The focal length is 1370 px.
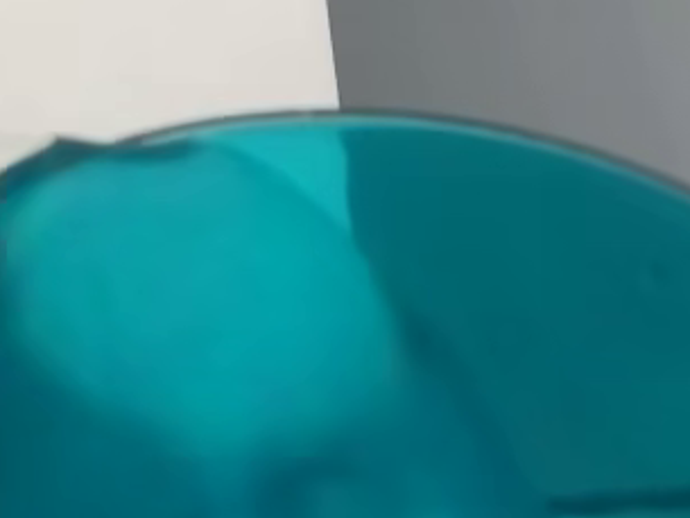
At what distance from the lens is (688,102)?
40.9 centimetres

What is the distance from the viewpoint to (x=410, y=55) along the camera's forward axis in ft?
1.589

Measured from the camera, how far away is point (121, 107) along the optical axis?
0.266 m

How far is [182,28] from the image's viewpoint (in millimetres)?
279

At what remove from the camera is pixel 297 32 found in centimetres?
29.8

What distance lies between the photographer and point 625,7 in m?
0.421

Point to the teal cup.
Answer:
(320,482)

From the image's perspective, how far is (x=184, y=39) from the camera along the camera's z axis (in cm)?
27.9
